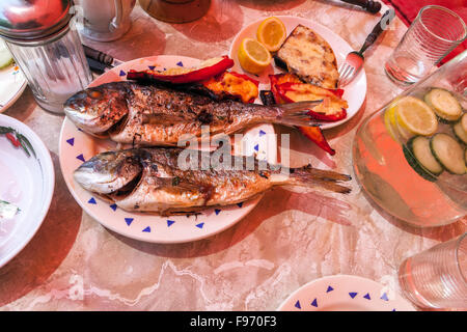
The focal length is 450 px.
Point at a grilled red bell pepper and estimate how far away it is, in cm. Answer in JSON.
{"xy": [185, 73], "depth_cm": 53.1}
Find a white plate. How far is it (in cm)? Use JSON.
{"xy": [140, 221], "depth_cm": 46.1}
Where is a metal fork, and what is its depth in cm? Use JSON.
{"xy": [358, 56], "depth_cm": 61.2}
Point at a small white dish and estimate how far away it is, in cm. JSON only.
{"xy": [336, 46], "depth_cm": 63.8}
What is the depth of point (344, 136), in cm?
58.2
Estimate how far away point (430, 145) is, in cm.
45.6
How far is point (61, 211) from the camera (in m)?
0.495
